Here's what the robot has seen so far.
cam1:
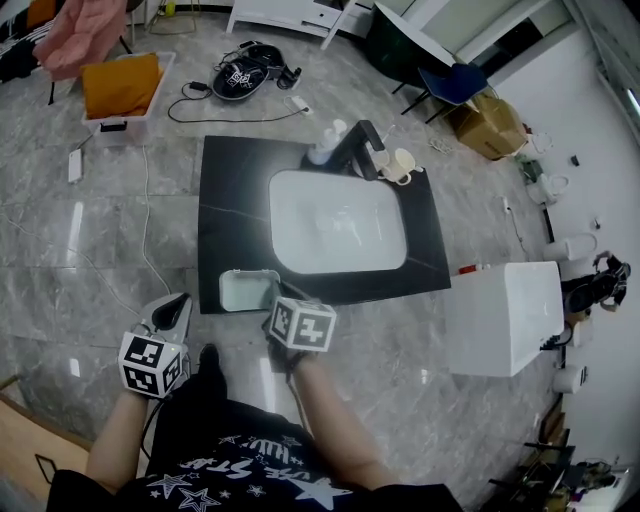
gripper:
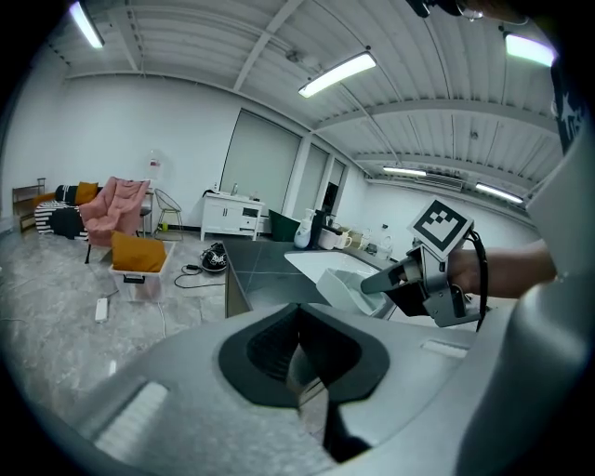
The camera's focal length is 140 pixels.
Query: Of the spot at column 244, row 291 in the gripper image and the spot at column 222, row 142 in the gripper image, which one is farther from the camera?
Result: spot at column 222, row 142 in the gripper image
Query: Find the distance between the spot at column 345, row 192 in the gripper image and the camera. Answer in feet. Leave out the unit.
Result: 14
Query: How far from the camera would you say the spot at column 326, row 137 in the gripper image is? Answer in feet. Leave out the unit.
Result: 10
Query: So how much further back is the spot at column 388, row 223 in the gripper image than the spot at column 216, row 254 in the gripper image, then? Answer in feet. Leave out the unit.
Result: 9
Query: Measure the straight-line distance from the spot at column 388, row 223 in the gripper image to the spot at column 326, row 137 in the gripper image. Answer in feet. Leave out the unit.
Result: 11
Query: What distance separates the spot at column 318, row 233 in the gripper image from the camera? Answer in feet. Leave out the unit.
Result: 2
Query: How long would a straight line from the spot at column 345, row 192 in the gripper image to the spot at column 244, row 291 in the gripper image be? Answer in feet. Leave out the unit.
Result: 15
